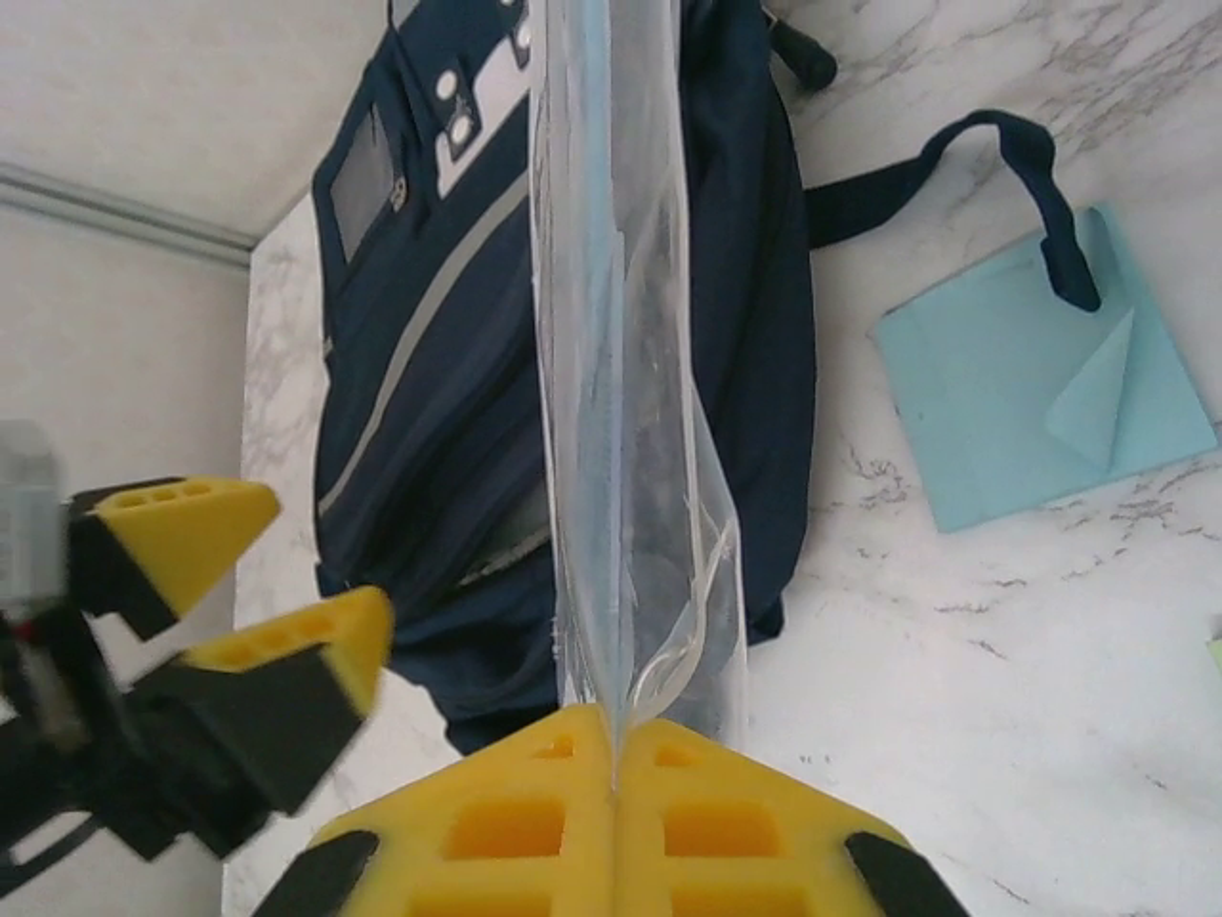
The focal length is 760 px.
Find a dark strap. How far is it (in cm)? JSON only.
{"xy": [846, 209], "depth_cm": 28.0}
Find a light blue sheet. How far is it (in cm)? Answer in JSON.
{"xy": [1033, 400], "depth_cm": 22.6}
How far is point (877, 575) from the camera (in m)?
0.259
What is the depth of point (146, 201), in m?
0.751
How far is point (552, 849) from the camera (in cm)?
7.1
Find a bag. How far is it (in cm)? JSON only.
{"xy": [430, 497], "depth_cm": 29.3}
